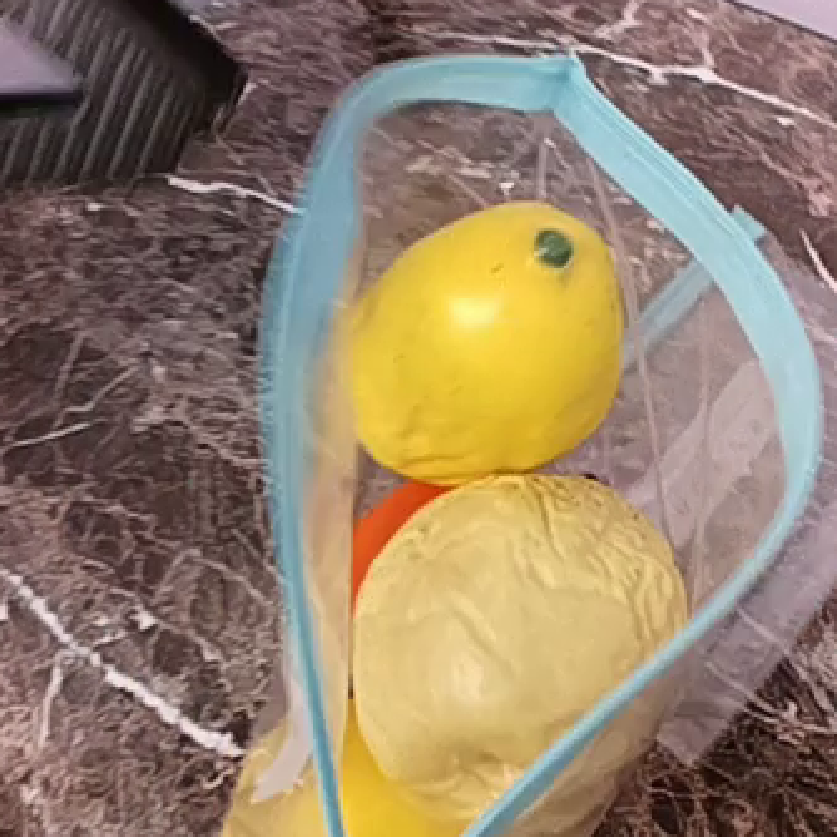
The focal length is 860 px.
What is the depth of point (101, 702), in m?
0.310
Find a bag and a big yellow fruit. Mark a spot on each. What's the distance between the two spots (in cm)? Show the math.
Bag: at (647, 567), depth ≈ 15.4 cm
Big yellow fruit: at (512, 605), depth ≈ 14.7 cm
Difference across the image ≈ 2.8 cm
Depth difference = 15.4 - 14.7 = 0.7 cm
Total distance = √(difference across the image² + depth difference²) = √(2.8² + 0.7²) = 2.9 cm
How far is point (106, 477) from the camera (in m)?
0.360
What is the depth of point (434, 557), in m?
0.155
